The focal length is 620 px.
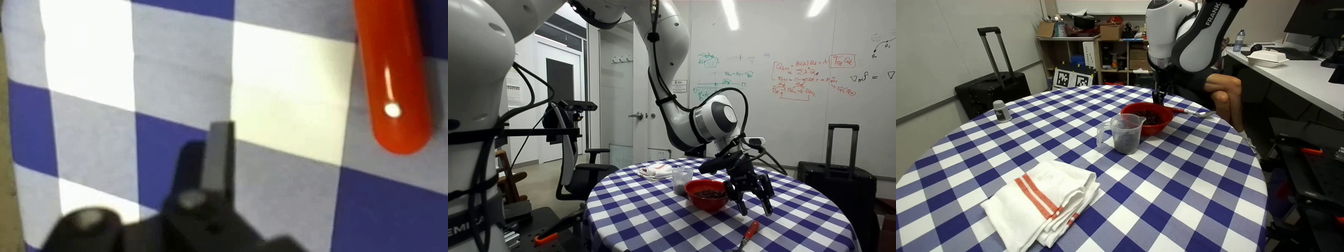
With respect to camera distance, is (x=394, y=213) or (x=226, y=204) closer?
(x=226, y=204)

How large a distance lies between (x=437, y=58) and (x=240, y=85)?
0.220 feet

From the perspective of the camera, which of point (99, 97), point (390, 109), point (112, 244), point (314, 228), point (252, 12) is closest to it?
point (112, 244)

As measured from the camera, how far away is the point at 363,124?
197 millimetres

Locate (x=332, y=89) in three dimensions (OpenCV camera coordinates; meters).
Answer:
(0.035, -0.012, 0.197)

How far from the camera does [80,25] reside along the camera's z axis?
23.6 cm

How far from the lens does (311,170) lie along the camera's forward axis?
8.46 inches

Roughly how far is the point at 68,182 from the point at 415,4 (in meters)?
0.17

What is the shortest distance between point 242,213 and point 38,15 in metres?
0.11

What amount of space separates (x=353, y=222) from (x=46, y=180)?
0.14 meters

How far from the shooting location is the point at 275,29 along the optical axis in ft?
0.65

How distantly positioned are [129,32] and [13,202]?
1435 mm

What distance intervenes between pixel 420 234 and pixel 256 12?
0.09 metres

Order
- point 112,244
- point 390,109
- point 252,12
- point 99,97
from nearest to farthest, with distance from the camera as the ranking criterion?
point 112,244, point 390,109, point 252,12, point 99,97

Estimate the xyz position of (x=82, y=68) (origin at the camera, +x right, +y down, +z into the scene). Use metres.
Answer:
(-0.055, -0.023, 0.245)

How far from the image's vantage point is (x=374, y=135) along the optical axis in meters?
0.19

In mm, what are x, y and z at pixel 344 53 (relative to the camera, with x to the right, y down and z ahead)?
(37, -23, 190)

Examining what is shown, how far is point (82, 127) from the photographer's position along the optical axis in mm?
259

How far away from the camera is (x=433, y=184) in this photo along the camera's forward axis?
19.5 cm

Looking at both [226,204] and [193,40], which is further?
[193,40]

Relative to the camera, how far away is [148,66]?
229 mm

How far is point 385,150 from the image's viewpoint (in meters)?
0.20

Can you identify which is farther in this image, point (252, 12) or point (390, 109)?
point (252, 12)
